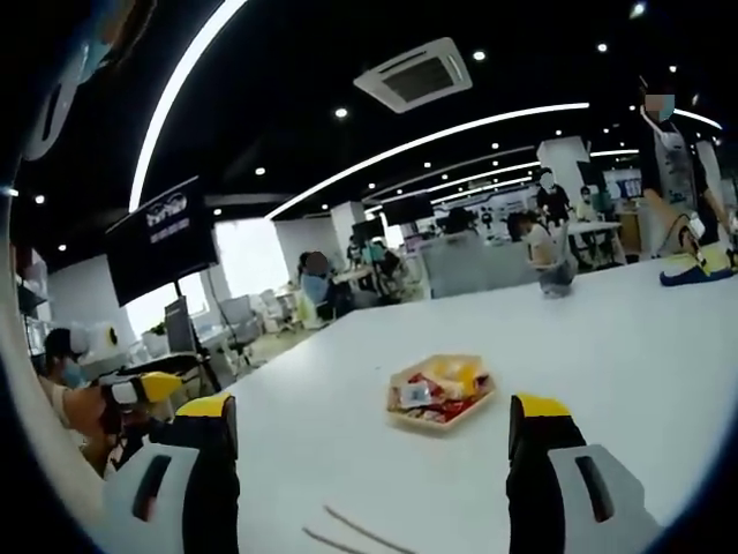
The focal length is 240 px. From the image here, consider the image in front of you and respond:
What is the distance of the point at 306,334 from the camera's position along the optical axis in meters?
4.04

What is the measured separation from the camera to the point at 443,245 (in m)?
1.81

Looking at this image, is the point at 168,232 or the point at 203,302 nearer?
the point at 168,232

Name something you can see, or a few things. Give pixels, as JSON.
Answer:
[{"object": "person", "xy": [669, 150]}, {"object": "white table", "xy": [623, 346]}]

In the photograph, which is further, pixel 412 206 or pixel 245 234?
pixel 245 234

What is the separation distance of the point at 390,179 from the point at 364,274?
2635 mm

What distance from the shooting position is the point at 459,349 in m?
0.58

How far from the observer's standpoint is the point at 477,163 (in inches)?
194.92

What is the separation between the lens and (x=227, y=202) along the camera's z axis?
12.509 ft

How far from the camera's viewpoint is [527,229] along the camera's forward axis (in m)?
1.86

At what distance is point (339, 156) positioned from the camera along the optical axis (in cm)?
365.0

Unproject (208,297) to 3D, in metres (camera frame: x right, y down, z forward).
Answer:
(-3.272, 0.232, 4.008)

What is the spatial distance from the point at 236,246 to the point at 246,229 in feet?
1.69

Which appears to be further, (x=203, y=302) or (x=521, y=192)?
(x=521, y=192)

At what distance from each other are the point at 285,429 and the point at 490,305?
75.6 centimetres

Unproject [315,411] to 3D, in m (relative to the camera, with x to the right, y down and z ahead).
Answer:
(-0.127, 0.273, 0.469)

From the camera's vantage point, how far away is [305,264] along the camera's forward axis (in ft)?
8.67

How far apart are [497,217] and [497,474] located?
19.657ft
